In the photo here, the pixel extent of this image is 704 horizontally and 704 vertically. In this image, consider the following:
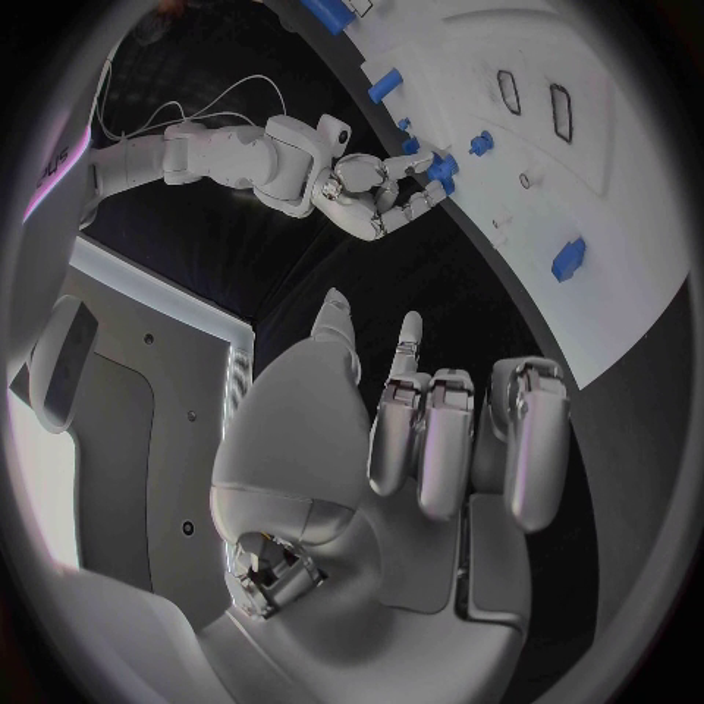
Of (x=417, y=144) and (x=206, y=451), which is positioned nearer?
(x=417, y=144)

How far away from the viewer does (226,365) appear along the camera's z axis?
1.460 meters

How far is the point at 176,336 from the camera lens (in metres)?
1.265

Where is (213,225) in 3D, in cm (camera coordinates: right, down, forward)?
(-88.1, -62.8, 96.3)

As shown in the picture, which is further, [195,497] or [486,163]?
[195,497]

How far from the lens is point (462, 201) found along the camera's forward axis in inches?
9.57

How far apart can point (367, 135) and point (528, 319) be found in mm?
978

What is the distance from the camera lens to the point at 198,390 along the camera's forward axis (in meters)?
1.264

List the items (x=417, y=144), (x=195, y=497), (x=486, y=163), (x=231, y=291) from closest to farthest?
(x=486, y=163) → (x=417, y=144) → (x=195, y=497) → (x=231, y=291)

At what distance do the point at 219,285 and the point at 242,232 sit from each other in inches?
20.65

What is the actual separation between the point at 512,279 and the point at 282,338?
1.274 m

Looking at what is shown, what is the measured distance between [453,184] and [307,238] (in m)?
1.063

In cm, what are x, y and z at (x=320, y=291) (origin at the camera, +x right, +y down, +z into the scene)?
(-18.8, -26.2, 105.6)

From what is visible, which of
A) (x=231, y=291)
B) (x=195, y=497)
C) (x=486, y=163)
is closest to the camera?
(x=486, y=163)

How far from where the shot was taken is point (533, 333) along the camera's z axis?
0.743 ft

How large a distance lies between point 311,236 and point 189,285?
1138 millimetres

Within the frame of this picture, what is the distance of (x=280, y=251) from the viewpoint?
1188mm

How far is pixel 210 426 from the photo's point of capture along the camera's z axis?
4.065ft

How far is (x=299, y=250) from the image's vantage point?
1193mm

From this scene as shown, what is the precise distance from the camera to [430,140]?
182 millimetres

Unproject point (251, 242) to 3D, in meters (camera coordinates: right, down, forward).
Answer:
(-0.664, -0.557, 1.110)

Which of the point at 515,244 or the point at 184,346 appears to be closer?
the point at 515,244

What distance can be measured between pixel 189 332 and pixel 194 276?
1.253ft
